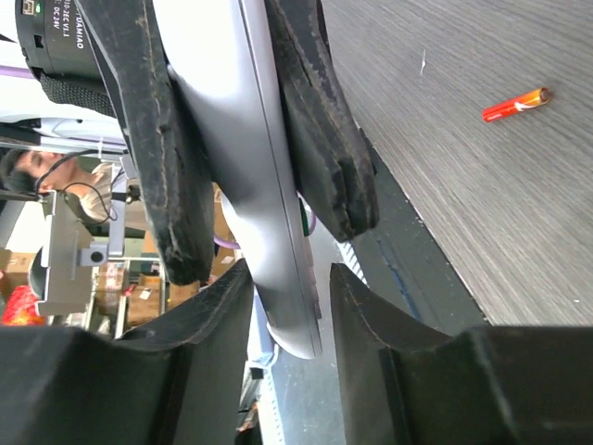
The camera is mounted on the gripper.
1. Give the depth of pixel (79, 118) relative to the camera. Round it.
I'd say 0.34 meters.
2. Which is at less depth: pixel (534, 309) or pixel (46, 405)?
pixel (46, 405)
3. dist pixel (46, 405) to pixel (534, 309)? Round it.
0.26 meters
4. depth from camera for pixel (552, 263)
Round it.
The camera is 0.22 meters from pixel (552, 263).
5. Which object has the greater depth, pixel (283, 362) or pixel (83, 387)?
Pixel (283, 362) lies farther out.
